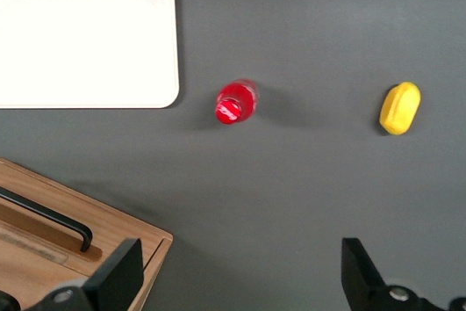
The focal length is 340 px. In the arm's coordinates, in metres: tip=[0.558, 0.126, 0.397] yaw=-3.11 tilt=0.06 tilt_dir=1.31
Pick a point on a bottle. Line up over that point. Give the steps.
Bottle: at (236, 99)
Spot straight below the gripper: (258, 115)
Gap right in the picture ≈ -0.022 m
Gap up in the picture ≈ 0.043 m
Picture right, in the arm's axes = (cos(yaw), sin(yaw)) = (cos(-3.11), sin(-3.11)) = (-1.000, -0.032)
Picture up, in the arm's axes = (-sin(yaw), cos(yaw)) = (0.032, -1.000)
Move = gap right × picture right + gap up × picture up = -0.022 × (-1.000, -0.032) + 0.043 × (0.032, -1.000) = (0.023, -0.042) m
Goal = tip + move = (0.558, 0.126) + (0.023, -0.042) = (0.581, 0.084) m
Distance to move = √(0.023² + (-0.042)²) = 0.048 m
Already lined up (within 0.02 m)? 0.048 ≥ 0.02, so no
